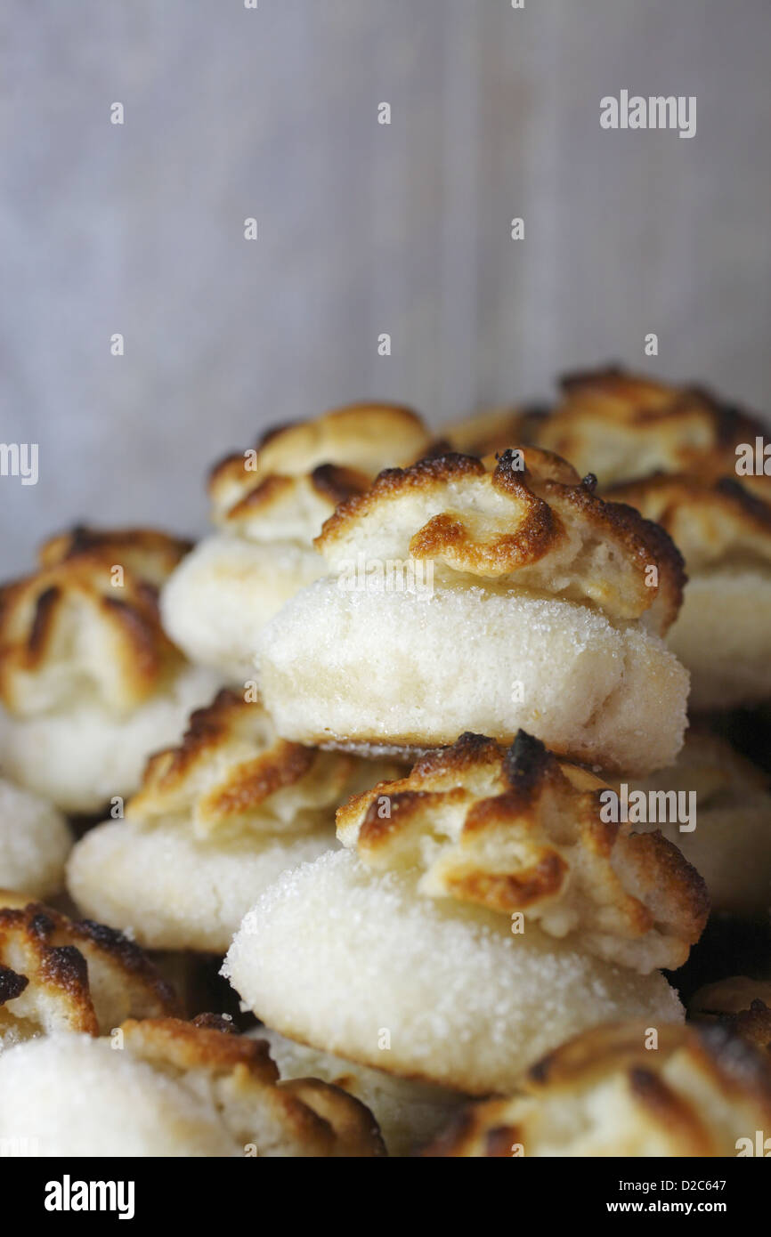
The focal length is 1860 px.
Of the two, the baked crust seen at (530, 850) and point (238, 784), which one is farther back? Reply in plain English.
Of the baked crust seen at (530, 850) and point (238, 784), the camera is farther from point (238, 784).
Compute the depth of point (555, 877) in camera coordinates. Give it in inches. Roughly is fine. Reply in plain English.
From where the picture was taken, point (555, 877) is about 8 in away.
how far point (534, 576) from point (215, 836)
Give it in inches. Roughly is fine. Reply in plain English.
From point (534, 576) to point (215, 836) it is 2 in.
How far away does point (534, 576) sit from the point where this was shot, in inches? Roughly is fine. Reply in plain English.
Point (534, 576) sits 9 in from the camera.
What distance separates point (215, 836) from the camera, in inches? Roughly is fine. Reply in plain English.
Point (215, 836) appears at a camera distance of 10 in.
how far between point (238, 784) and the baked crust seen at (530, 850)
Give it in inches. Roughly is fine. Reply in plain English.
Between point (238, 784) and the baked crust seen at (530, 850), the distance is 2 in.
